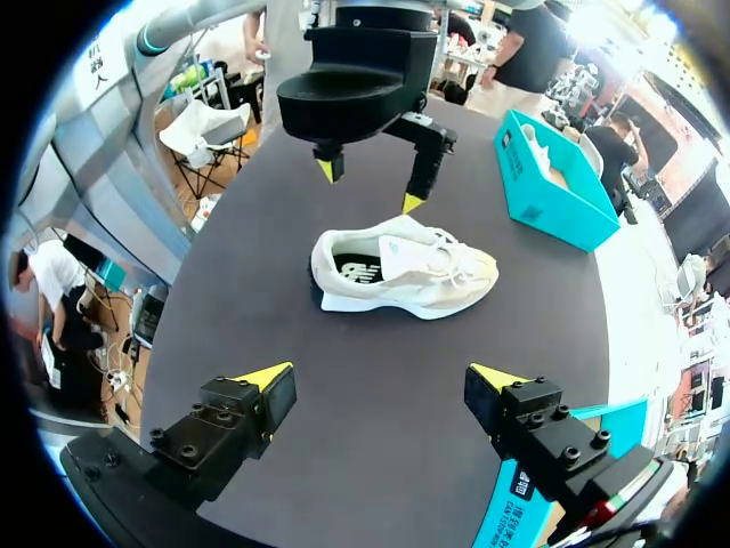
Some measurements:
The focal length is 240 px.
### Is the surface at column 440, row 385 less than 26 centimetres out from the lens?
No

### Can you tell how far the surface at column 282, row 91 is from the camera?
Somewhere near 9.4 centimetres.

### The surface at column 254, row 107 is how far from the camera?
Somewhere near 165.9 centimetres.

